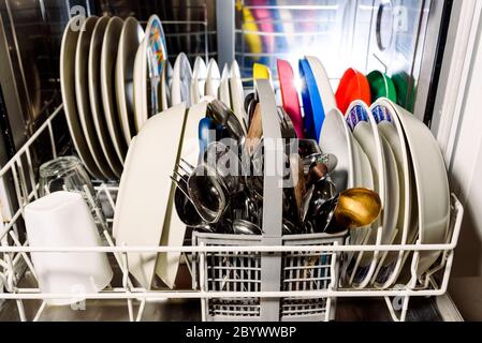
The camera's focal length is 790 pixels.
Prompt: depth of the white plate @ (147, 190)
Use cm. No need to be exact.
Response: About 100 centimetres.

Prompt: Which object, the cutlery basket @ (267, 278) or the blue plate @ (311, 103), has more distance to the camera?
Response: The blue plate.

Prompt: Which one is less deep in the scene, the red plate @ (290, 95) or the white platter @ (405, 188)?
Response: The white platter.

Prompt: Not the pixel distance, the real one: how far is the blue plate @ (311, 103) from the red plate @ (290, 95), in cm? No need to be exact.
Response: About 4 centimetres.

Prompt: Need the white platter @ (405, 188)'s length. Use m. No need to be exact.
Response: About 0.24 metres.

